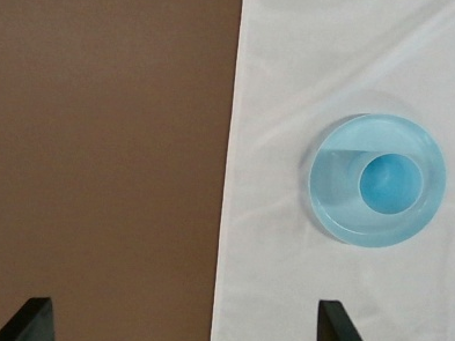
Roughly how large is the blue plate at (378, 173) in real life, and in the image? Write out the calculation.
Real size ≈ 18.8 cm
Opposite edges: (308, 180), (445, 180)
Size in the image = 445 − 308 = 137 px
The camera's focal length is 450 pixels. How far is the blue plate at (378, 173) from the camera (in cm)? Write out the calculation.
Distance = focal length × real size ÷ size in the image = 450 × 18.8 ÷ 137 = 61.8 cm
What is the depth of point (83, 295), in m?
0.647
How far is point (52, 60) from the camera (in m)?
0.599
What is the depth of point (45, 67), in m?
0.600
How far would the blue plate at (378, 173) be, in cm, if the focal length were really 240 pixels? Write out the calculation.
Distance = focal length × real size ÷ size in the image = 240 × 18.8 ÷ 137 = 32.9 cm
